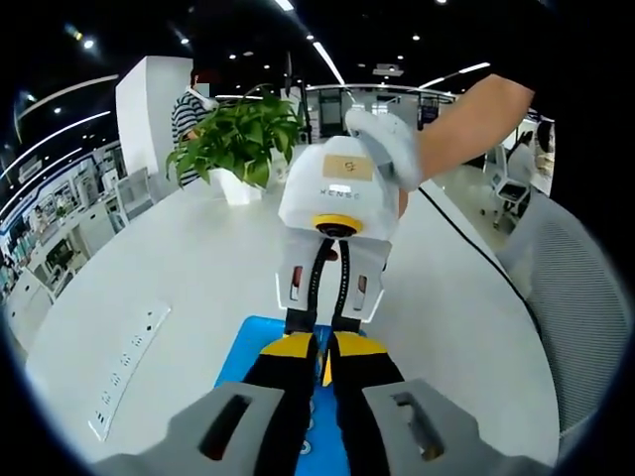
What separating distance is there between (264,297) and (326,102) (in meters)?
6.373

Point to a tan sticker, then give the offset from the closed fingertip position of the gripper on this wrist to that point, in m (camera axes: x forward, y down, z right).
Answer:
(346,167), offset (-0.016, -0.094, 0.009)

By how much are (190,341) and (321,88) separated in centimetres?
651.7

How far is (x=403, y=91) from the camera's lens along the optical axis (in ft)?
14.709

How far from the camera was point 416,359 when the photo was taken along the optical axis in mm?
187

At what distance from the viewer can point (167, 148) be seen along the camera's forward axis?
211.1cm

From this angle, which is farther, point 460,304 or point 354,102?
point 354,102

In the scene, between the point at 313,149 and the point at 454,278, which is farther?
the point at 454,278

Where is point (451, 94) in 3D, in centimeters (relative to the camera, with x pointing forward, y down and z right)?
(402.2, -409.0, 369.7)

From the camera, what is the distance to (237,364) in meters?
0.162

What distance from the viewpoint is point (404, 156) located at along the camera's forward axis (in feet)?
0.328

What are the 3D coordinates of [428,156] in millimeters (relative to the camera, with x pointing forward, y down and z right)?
(189, -87, 113)

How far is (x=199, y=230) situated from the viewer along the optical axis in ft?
1.572

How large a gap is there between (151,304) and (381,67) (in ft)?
19.732

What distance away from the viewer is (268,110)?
0.485m

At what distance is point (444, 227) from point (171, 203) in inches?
38.12

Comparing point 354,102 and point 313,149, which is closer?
point 313,149

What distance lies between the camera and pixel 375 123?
3.96 inches
